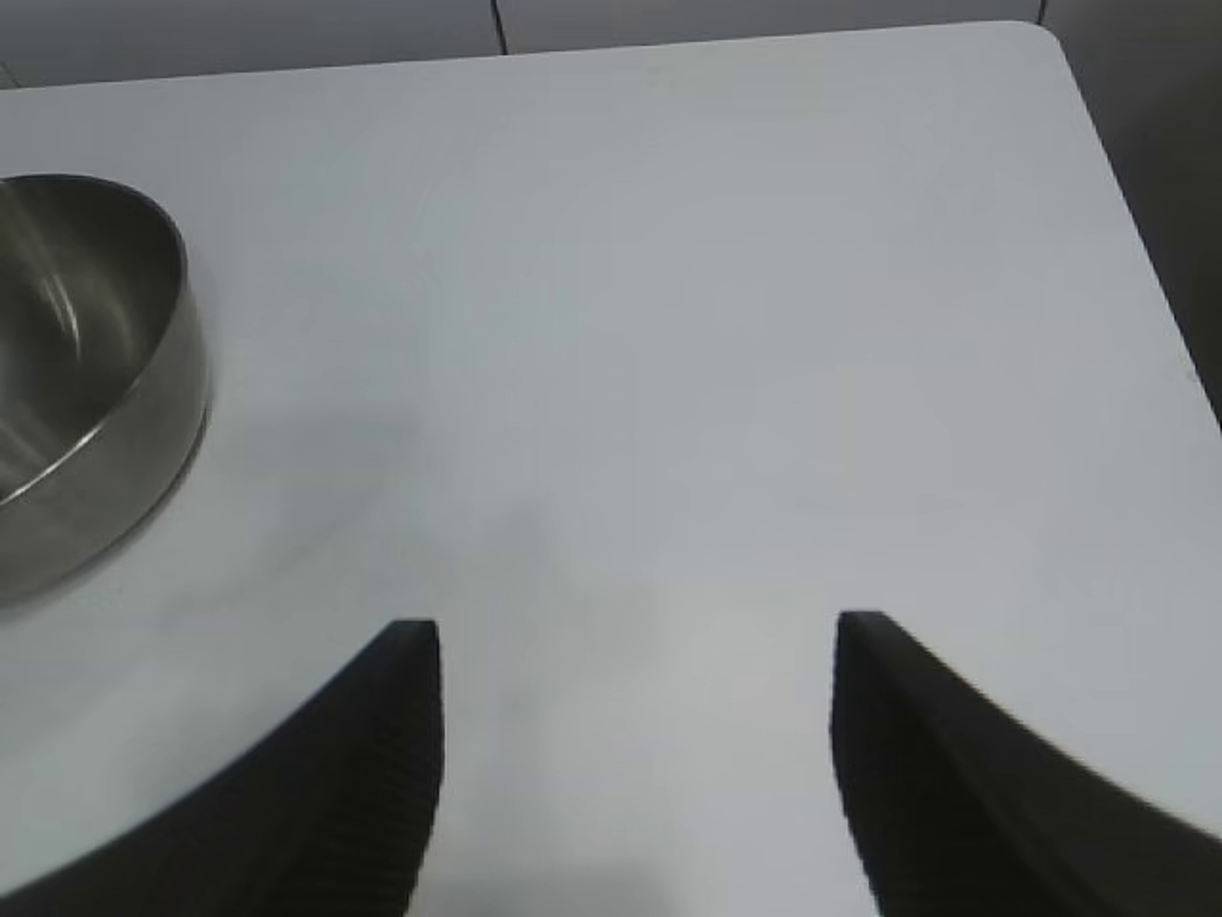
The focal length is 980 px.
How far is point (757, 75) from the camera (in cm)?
58.3
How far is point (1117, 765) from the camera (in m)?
0.309
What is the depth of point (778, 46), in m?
0.603
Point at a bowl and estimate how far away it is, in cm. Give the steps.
Location: (104, 373)
Edges: (104, 182), (104, 549)
Span in pixels = 549 - 182 = 367 px
Actual span: about 15.3 cm
Distance = focal length * actual span / span in pixels = 980 * 15.3 / 367 = 40.9 cm
